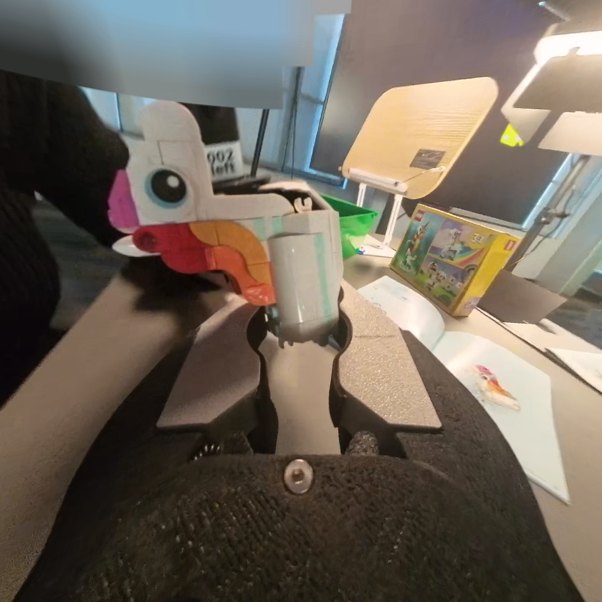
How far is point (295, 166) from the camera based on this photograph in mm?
2750

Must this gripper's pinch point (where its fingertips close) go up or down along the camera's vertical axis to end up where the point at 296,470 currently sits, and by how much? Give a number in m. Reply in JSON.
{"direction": "down", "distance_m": 0.049}

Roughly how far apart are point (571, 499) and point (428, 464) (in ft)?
0.786

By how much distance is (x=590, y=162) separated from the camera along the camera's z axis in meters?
3.538

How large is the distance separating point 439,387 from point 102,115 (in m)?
3.438

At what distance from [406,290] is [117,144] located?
43.7cm

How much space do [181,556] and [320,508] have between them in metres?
0.024

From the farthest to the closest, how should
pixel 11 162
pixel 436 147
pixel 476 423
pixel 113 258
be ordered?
1. pixel 113 258
2. pixel 436 147
3. pixel 11 162
4. pixel 476 423

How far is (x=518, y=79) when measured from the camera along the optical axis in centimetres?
139.8

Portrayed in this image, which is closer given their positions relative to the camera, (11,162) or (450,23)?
(11,162)

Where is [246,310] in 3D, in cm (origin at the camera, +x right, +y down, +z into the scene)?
(-2.2, 0.4, 10.4)

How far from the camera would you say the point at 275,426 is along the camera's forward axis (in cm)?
18.3

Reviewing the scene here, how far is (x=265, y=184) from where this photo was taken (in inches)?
8.51

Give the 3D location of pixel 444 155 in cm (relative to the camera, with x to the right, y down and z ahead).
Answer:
(29.0, -29.2, 50.9)

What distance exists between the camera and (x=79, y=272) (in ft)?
5.211

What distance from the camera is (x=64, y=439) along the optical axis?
0.478 ft

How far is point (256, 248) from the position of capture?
0.090m

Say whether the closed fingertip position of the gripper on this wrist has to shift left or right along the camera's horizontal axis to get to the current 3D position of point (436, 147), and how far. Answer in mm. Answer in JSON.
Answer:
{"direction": "right", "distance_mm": 284}

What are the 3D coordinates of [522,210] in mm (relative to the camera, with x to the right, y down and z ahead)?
(1597, -655, 1823)

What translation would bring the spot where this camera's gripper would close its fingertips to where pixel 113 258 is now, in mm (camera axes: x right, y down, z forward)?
(-1362, -293, 1683)

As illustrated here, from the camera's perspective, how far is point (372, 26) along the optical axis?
119.5 centimetres

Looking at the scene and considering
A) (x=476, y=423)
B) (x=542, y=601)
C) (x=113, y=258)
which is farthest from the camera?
(x=113, y=258)

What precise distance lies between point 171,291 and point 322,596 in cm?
31.0

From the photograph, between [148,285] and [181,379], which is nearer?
[181,379]

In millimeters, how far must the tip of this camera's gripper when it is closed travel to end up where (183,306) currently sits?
184

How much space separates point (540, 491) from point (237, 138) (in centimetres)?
36.8
